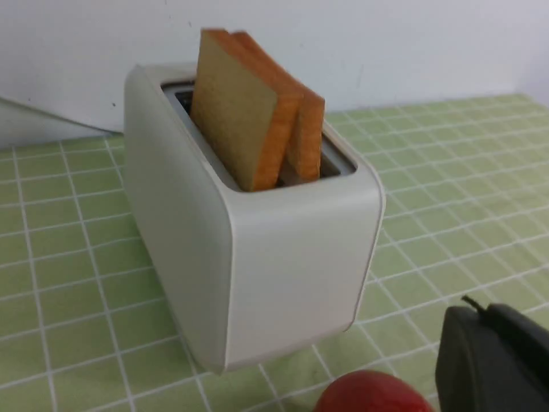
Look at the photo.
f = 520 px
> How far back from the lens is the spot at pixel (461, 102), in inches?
35.2 inches
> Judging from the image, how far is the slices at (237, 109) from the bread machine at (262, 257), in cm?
10.2 centimeters
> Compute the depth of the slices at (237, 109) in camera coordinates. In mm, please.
334 millimeters
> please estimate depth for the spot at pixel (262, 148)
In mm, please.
310 millimeters
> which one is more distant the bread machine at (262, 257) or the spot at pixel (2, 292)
the spot at pixel (2, 292)
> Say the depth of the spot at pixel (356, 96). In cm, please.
76.3 centimeters
